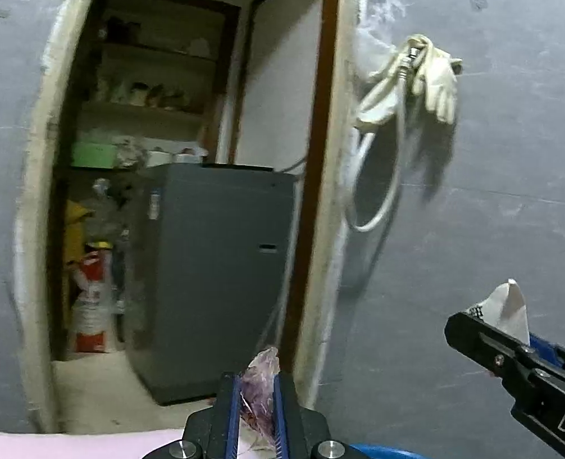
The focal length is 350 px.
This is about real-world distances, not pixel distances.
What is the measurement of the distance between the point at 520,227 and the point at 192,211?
90.4cm

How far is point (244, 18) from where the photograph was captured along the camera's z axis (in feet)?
6.233

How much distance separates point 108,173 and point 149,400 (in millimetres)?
1062

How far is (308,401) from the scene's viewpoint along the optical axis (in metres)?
0.927

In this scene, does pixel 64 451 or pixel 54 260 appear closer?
pixel 64 451

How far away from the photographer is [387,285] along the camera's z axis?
0.879 m

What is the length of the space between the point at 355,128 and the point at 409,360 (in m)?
0.581

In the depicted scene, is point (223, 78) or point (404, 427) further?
point (223, 78)

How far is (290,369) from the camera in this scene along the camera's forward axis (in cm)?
95.1

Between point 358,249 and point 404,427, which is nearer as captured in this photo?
point 404,427

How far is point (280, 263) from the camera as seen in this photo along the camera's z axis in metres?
1.287

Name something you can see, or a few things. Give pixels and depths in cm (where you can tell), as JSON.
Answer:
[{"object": "open doorway", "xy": [195, 140], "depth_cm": 197.1}, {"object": "crumpled purplish wrapper", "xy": [261, 394]}]

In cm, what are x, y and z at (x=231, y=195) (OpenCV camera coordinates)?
(-16.8, -11.6, 113.8)

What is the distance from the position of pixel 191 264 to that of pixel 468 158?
0.859m

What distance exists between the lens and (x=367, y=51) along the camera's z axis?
2.656 feet

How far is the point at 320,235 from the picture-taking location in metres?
0.917

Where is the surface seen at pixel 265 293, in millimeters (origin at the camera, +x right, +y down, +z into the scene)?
(-61, 236, 1256)

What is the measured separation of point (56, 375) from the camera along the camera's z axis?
3.611 ft
